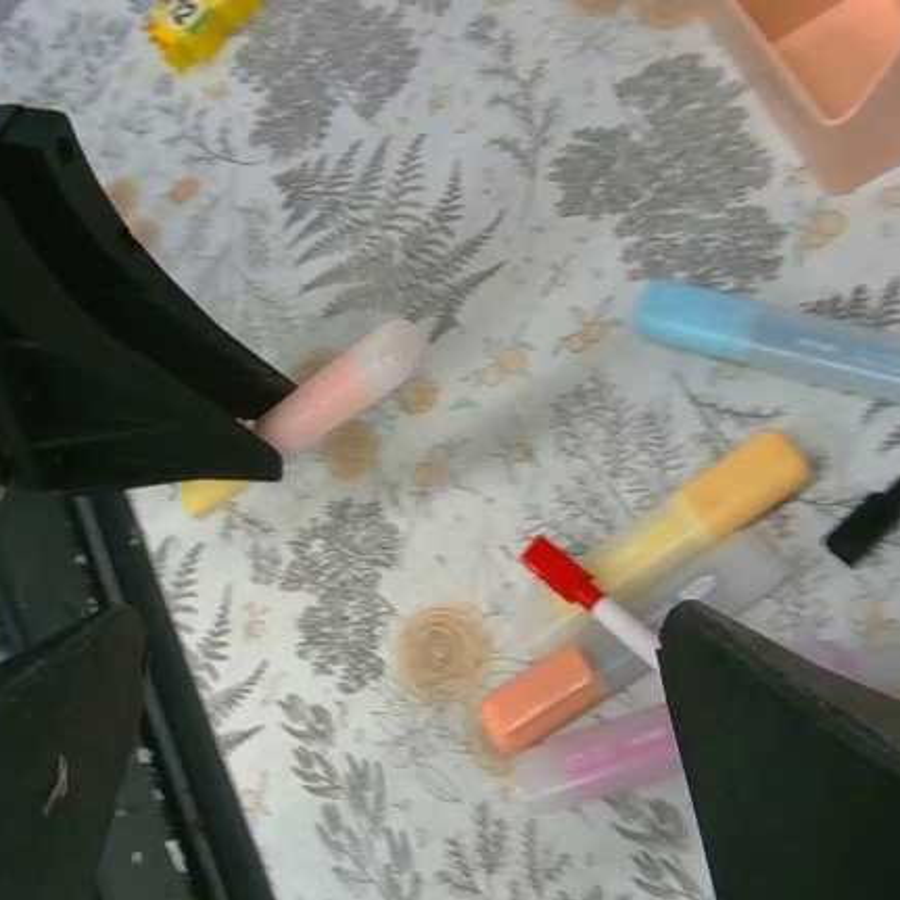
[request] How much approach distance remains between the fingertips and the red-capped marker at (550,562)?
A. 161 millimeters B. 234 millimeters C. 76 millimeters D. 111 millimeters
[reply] D. 111 millimeters
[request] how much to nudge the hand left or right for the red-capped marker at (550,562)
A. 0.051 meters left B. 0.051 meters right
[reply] B. 0.051 meters right
